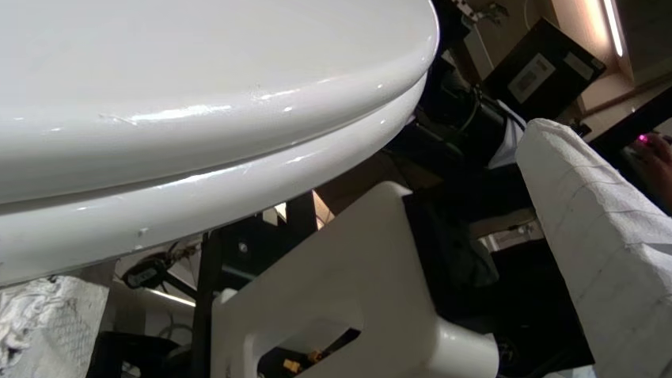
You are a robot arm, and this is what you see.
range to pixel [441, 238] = 0.33 m
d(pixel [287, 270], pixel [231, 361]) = 0.09 m
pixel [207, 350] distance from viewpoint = 0.46 m
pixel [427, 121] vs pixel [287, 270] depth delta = 0.19 m
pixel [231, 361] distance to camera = 0.44 m
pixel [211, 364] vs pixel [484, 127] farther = Pixel [484, 127]
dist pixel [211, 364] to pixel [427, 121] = 0.36 m
